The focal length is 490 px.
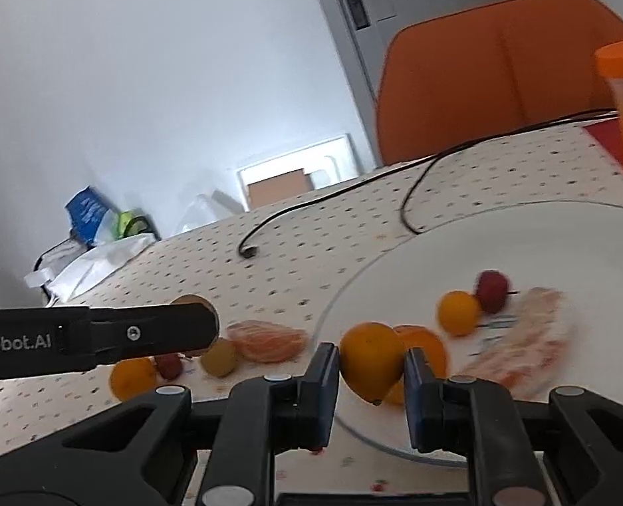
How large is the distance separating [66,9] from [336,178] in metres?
1.389

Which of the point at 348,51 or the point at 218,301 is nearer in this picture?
the point at 218,301

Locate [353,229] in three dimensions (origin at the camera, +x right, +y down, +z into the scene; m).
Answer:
(0.041, -0.023, 0.485)

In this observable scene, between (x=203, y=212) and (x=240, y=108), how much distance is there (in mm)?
423

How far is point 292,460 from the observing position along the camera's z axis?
245 millimetres

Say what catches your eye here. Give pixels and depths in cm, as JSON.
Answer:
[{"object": "small orange fruit", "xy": [372, 362], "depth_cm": 13.2}]

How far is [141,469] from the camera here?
6.5 centimetres

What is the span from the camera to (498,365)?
21.5cm

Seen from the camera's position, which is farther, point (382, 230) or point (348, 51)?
point (348, 51)

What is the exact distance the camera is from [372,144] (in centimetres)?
181.4

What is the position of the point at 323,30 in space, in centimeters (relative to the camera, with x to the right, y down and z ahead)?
(2.7, -80.2, 167.1)

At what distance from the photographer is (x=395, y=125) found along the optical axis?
735mm

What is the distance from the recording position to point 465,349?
0.261 meters

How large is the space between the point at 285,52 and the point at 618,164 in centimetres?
154.6

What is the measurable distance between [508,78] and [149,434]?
81.0 cm

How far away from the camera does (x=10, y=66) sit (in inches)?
74.73

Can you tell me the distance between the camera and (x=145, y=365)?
1.152 ft

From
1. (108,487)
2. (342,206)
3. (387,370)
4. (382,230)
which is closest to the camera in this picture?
(108,487)
